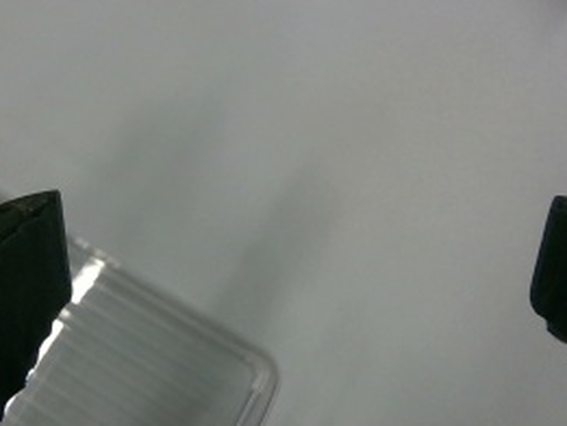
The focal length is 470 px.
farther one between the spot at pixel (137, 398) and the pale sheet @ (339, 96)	The pale sheet @ (339, 96)
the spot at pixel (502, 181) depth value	28.2 cm
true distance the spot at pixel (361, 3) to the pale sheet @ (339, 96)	7.5 cm
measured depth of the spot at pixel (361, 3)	31.3 cm
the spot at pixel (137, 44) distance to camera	29.0 cm
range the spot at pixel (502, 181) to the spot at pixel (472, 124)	3.9 cm
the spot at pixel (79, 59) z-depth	28.3 cm
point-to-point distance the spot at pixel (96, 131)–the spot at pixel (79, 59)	5.2 cm
